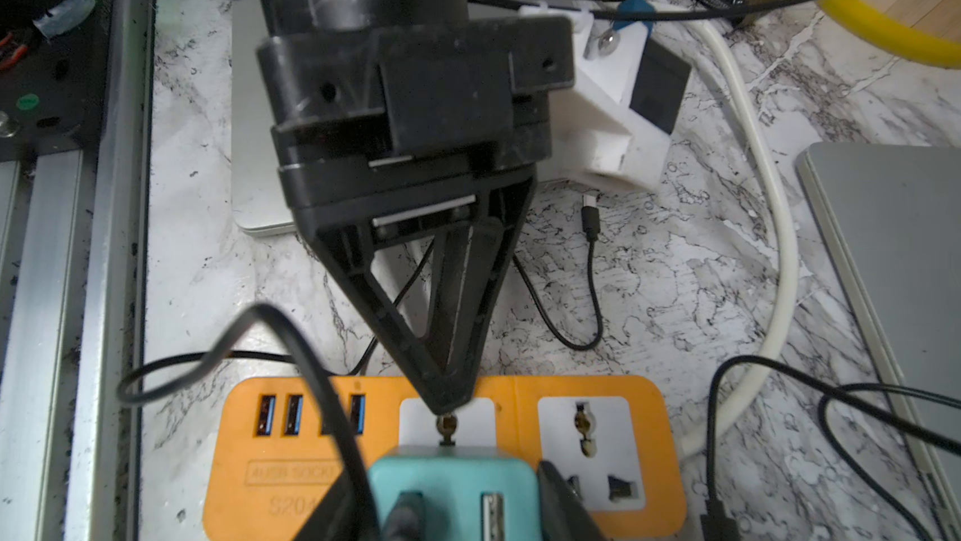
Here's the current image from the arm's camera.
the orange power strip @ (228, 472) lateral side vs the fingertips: left
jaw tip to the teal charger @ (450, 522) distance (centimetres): 1.4
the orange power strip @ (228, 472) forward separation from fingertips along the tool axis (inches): 0.8
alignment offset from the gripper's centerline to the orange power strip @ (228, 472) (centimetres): left by 7.3, down by 2.1
